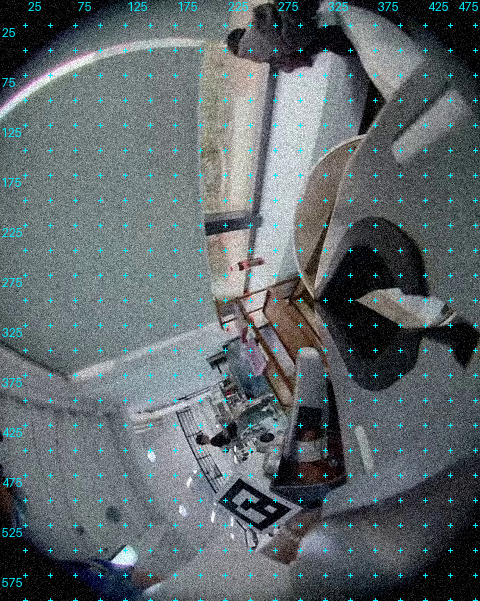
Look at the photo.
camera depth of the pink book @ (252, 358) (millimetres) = 832
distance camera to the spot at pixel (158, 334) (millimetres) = 1085
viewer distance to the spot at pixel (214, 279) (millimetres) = 1251
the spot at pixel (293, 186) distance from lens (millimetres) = 506
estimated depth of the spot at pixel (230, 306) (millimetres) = 1453
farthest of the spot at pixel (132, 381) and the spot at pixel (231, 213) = spot at pixel (132, 381)
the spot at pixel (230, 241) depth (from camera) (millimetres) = 1029
